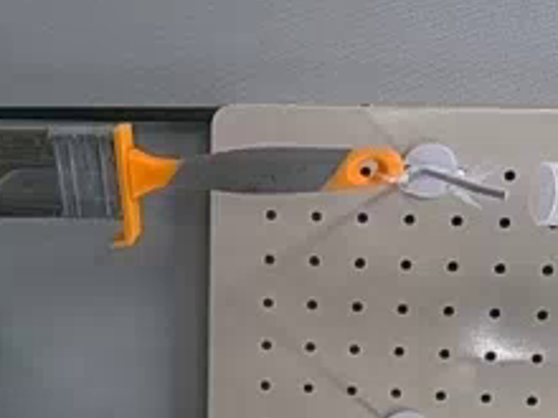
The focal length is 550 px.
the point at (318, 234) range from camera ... 37.1 centimetres
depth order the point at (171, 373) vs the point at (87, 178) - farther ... the point at (171, 373)
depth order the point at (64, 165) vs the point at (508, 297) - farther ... the point at (508, 297)
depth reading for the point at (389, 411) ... 38.2 centimetres
